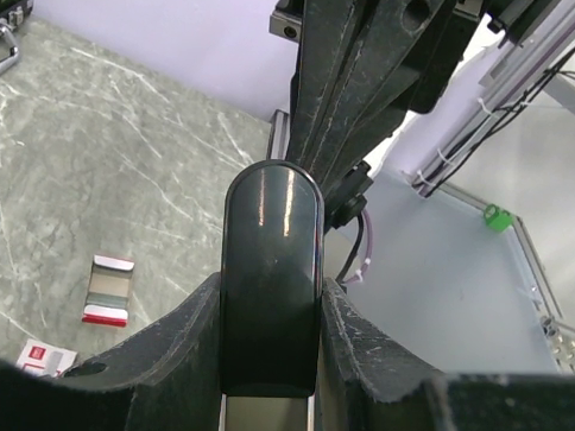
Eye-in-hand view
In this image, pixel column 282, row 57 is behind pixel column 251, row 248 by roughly 24.1 inches.
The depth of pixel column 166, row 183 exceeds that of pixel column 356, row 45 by 16.9 inches.
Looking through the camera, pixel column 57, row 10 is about 27.7 inches away.
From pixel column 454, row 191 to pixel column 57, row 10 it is 29.6 inches.
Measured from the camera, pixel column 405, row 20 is 5.4 inches away.
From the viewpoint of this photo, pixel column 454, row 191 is 36.0 inches away.
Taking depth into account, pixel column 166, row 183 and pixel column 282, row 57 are 11.7 inches apart.
